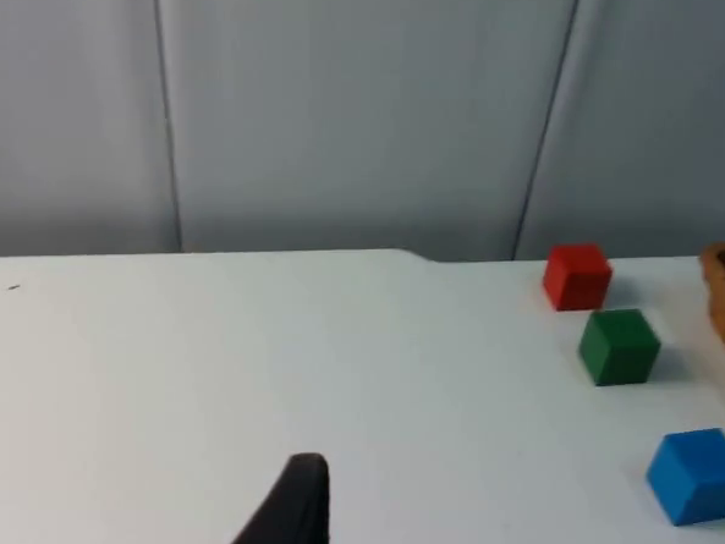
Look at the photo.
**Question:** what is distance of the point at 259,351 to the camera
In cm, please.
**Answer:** It's about 71.4 cm away.

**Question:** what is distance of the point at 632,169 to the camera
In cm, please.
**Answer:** It's 87.8 cm away.

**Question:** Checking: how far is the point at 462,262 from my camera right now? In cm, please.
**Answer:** Looks like 94.0 cm.

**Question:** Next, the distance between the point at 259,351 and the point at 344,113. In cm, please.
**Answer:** Just about 27.7 cm.

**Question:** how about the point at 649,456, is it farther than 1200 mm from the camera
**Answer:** No

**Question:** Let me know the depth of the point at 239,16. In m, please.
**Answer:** It's about 0.747 m away.

